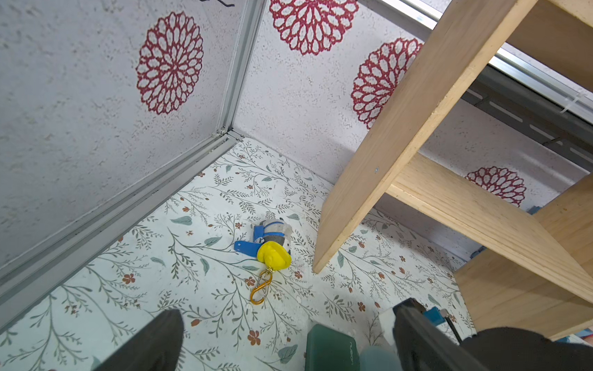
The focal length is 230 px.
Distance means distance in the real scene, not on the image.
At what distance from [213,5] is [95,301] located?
1.543ft

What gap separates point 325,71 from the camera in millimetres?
617

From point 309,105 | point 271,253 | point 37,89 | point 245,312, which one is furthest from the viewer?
point 309,105

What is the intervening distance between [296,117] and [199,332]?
0.56m

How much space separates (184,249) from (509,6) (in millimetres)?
465

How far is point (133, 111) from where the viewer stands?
0.37 meters

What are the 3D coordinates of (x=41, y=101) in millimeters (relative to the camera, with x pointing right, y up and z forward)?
(-275, 84, 250)

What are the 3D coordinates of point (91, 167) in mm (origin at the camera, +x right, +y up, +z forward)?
(-304, 24, 345)

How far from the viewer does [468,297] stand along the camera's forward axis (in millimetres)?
558

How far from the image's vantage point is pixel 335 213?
483mm

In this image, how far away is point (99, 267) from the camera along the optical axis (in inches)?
11.61

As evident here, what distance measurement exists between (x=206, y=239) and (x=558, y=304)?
0.62 meters

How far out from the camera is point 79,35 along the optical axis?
0.835 ft

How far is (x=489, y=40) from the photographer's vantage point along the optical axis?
0.23 m

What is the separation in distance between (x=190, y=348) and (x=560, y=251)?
2.047 feet

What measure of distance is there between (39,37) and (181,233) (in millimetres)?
263

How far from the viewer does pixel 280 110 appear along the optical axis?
0.70 metres

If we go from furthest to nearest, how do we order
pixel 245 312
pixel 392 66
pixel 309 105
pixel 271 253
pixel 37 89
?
pixel 309 105 → pixel 392 66 → pixel 271 253 → pixel 245 312 → pixel 37 89

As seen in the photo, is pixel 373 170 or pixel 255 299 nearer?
pixel 255 299

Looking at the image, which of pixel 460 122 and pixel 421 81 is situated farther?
pixel 460 122

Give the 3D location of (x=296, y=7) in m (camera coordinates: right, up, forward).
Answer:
(-0.001, 0.399, 0.567)

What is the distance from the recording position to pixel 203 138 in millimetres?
612

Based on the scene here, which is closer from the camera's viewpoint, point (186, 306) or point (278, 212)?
point (186, 306)
